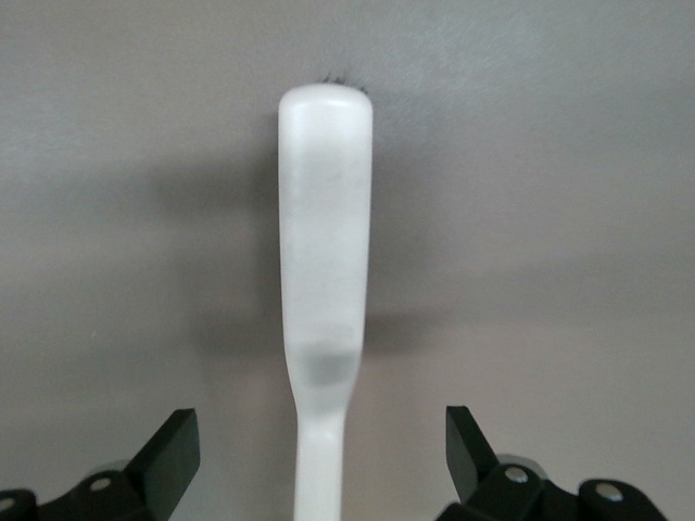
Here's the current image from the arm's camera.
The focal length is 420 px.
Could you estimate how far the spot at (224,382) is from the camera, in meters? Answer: 0.252 m
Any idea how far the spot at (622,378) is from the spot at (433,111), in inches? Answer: 7.7 in
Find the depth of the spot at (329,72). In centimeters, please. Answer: 20.1 cm
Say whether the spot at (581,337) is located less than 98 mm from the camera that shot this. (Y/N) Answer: N
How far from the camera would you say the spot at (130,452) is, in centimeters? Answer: 26.5 cm
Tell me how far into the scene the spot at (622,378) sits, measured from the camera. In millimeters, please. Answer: 252 mm
